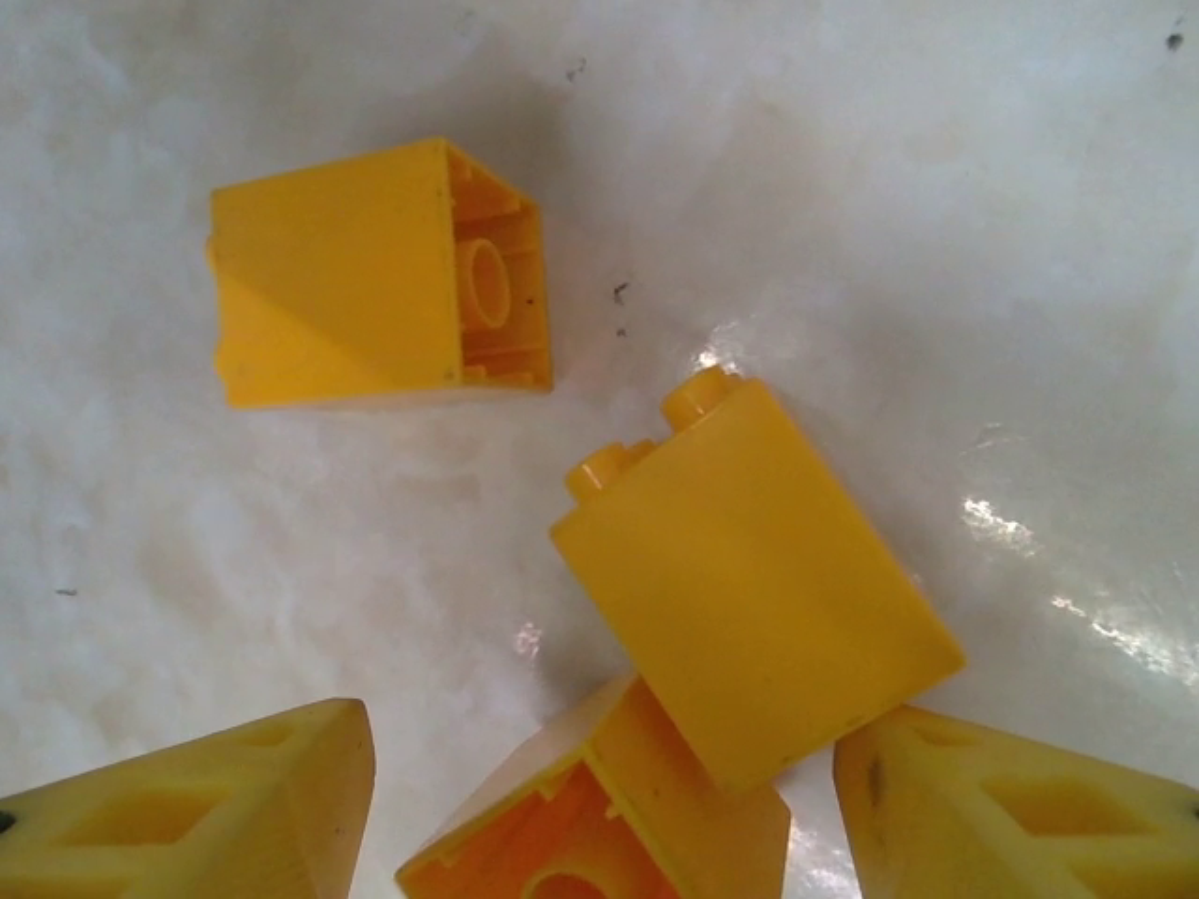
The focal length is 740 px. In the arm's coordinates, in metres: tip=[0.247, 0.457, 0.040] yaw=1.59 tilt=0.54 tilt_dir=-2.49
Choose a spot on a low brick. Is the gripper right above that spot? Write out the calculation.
Low brick: pixel (600, 834)
Where the gripper would land: (604, 735)
Gap right in the picture: about -0.001 m
Gap up in the picture: about -0.012 m
Picture right, in the arm's axes = (cos(yaw), sin(yaw)) = (cos(1.59), sin(1.59)) = (-0.019, 1.000)
Picture up, in the arm's axes = (-sin(yaw), cos(yaw)) = (-1.000, -0.019)
Move = gap right * picture right + gap up * picture up = -0.001 * (-0.019, 1.000) + (-0.012) * (-1.000, -0.019) = (0.012, -0.001) m
Goal = tip + move = (0.247, 0.457) + (0.012, -0.001) = (0.259, 0.456) m
Distance to move = sqrt(0.012^2 + (-0.001)^2) = 0.012 m
Lined up (within 0.02 m)? 0.012 < 0.02, so yes
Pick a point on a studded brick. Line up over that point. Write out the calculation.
Studded brick: pixel (750, 572)
Where the gripper would land: (604, 735)
Gap right in the picture: about 0.018 m
Gap up in the picture: about 0.023 m
Picture right, in the arm's axes = (cos(yaw), sin(yaw)) = (cos(1.59), sin(1.59)) = (-0.019, 1.000)
Picture up, in the arm's axes = (-sin(yaw), cos(yaw)) = (-1.000, -0.019)
Move = gap right * picture right + gap up * picture up = 0.018 * (-0.019, 1.000) + 0.023 * (-1.000, -0.019) = (-0.023, 0.018) m
Goal = tip + move = (0.247, 0.457) + (-0.023, 0.018) = (0.224, 0.475) m
Distance to move = sqrt((-0.023)^2 + 0.018^2) = 0.029 m
Lined up before moving (within 0.02 m)? 0.029 >= 0.02, so no
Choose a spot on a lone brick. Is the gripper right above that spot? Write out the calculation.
Lone brick: pixel (384, 272)
Where the gripper would land: (604, 735)
Gap right in the picture: about -0.028 m
Gap up in the picture: about 0.060 m
Picture right, in the arm's axes = (cos(yaw), sin(yaw)) = (cos(1.59), sin(1.59)) = (-0.019, 1.000)
Picture up, in the arm's axes = (-sin(yaw), cos(yaw)) = (-1.000, -0.019)
Move = gap right * picture right + gap up * picture up = -0.028 * (-0.019, 1.000) + 0.060 * (-1.000, -0.019) = (-0.059, -0.029) m
Goal = tip + move = (0.247, 0.457) + (-0.059, -0.029) = (0.188, 0.428) m
Distance to move = sqrt((-0.059)^2 + (-0.029)^2) = 0.066 m
Lined up (within 0.02 m)? 0.066 >= 0.02, so no
